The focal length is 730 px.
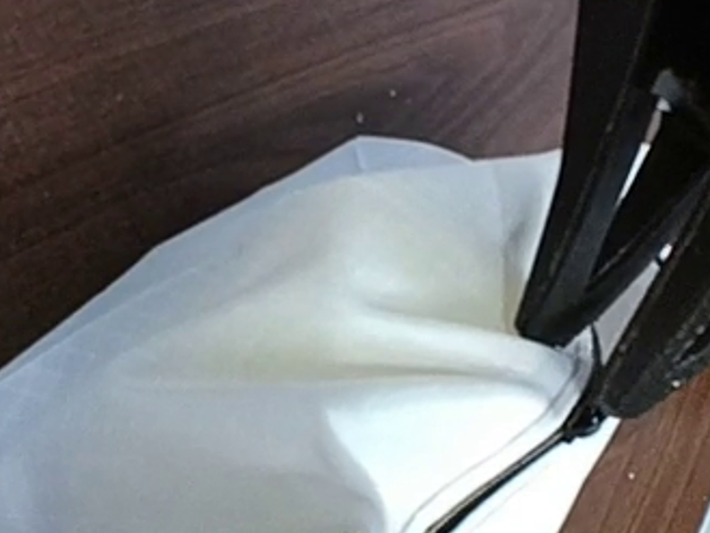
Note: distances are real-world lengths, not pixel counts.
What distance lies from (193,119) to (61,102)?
4.1cm

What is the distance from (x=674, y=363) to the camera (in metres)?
0.121

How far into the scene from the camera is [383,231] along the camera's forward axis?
141 millimetres

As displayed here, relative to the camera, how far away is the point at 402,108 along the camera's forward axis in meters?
0.269

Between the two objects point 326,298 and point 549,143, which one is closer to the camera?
point 326,298

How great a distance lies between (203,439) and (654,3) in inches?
4.24

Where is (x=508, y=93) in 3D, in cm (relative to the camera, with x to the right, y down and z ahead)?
(6.9, -7.7, 31.5)

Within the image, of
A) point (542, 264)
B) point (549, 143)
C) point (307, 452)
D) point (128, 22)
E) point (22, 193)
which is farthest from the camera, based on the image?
point (549, 143)

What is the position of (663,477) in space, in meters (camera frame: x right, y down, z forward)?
(0.152, 0.108, 0.331)

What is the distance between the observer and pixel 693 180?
14.7cm

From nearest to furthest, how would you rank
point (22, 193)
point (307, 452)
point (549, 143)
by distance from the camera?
point (307, 452)
point (22, 193)
point (549, 143)

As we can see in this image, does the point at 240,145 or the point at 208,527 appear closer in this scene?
the point at 208,527

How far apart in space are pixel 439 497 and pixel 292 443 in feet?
0.078

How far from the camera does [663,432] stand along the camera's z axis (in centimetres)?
34.0

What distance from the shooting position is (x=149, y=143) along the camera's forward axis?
20.0 cm

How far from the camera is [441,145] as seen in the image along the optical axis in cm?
27.8

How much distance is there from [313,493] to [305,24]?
0.186 meters

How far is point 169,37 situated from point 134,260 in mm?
72

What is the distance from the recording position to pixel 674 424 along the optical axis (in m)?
0.348

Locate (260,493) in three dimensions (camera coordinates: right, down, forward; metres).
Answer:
(-0.015, 0.035, 0.109)

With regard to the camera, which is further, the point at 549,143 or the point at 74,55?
the point at 549,143

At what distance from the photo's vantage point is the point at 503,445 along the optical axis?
4.65 inches
